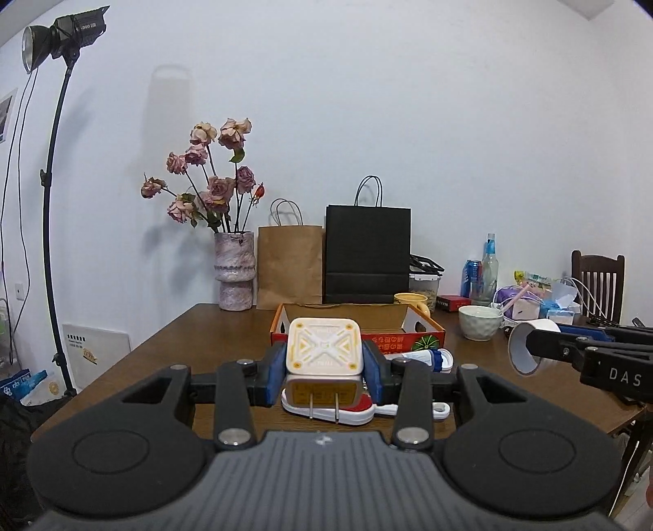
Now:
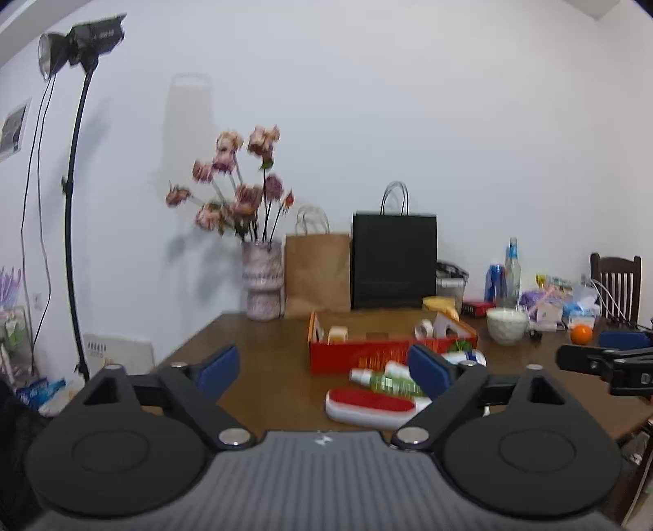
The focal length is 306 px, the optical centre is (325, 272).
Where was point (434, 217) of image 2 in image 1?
[408, 210]
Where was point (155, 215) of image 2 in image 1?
[131, 206]
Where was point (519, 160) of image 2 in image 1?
[499, 155]
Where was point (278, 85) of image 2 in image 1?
[256, 76]
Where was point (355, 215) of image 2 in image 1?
[328, 208]
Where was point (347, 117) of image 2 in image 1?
[323, 109]
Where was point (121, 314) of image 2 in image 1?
[98, 305]
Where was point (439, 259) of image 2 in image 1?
[413, 254]
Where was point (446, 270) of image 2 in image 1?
[419, 265]
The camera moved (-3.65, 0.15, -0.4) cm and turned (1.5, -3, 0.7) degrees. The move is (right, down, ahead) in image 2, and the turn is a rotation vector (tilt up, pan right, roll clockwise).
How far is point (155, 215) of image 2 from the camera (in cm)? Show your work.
In image 1: (131, 206)
Lens distortion: too large to triangulate
Depth ≈ 100.2 cm
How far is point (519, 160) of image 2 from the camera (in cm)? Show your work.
In image 1: (499, 155)
Lens distortion: too large to triangulate
Depth ≈ 95.5 cm
